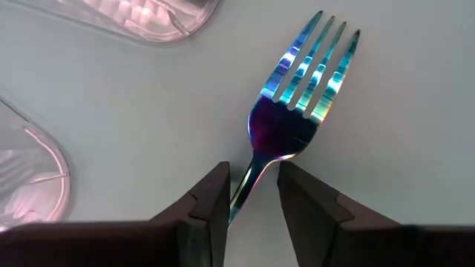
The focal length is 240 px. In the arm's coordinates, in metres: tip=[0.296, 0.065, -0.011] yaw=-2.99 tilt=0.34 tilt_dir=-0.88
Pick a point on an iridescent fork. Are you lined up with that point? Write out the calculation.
Iridescent fork: at (280, 130)
Where the gripper would land: (258, 174)
Error right in the image ≈ 0.009 m
Error up in the image ≈ 0.020 m
Image right, in the arm's axes = (cos(yaw), sin(yaw)) = (cos(-2.99), sin(-2.99)) = (-0.989, -0.151)
Image up, in the arm's axes = (-sin(yaw), cos(yaw)) = (0.151, -0.989)
Move = error right * image right + error up * image up = 0.009 * (-0.989, -0.151) + 0.020 * (0.151, -0.989) = (-0.006, -0.021) m
Goal = tip + move = (0.296, 0.065) + (-0.006, -0.021) = (0.290, 0.044) m
Distance to move = sqrt((-0.006)^2 + (-0.021)^2) = 0.022 m
Lined up (within 0.02 m)? 0.022 >= 0.02, so no
